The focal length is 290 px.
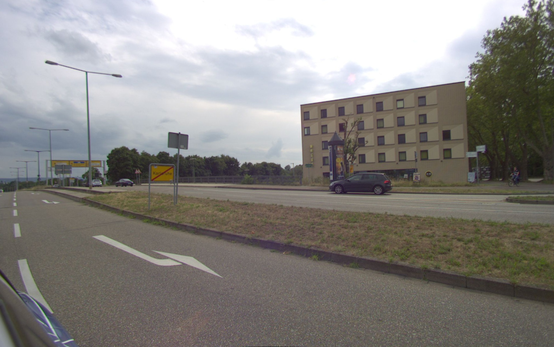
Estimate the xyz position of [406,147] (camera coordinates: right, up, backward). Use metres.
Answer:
(21.31, 3.91, -45.84)

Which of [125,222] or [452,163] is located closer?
[125,222]

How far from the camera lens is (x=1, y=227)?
9000 millimetres

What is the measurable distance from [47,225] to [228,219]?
6.07 m

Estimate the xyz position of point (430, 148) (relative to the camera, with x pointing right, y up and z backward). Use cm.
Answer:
(2445, 364, -4453)

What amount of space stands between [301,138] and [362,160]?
11521 mm

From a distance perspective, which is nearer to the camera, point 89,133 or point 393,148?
point 89,133

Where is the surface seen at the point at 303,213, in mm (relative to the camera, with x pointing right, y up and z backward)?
(881, -1145, -8300)

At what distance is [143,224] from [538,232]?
32.1ft

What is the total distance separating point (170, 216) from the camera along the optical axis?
9.50 meters

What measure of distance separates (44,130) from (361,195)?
5700 centimetres

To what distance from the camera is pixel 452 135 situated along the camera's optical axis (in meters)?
43.4

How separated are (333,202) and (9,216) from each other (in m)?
13.6

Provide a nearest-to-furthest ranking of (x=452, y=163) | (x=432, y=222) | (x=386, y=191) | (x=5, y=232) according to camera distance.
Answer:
1. (x=432, y=222)
2. (x=5, y=232)
3. (x=386, y=191)
4. (x=452, y=163)

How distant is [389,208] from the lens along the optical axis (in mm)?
10606

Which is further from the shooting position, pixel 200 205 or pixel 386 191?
pixel 386 191

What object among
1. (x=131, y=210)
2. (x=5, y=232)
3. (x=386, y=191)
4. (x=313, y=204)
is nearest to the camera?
(x=5, y=232)

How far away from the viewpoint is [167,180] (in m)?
11.4

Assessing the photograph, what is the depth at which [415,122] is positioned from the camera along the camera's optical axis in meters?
45.4

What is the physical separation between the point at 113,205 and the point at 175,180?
4331mm

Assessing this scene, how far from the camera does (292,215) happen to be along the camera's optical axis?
8166mm

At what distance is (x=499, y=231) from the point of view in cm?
538

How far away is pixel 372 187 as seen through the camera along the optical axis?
18.9 metres
